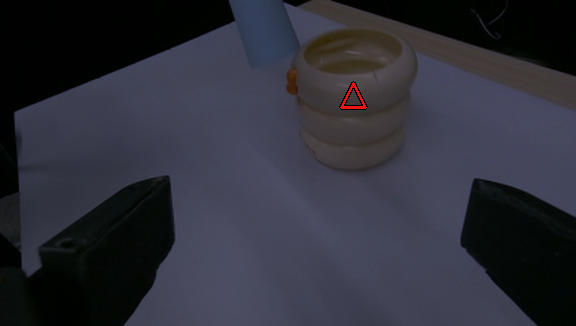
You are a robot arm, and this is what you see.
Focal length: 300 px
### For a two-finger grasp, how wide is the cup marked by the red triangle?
0.101 m wide.

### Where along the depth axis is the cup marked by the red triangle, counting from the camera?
Around 0.215 m.

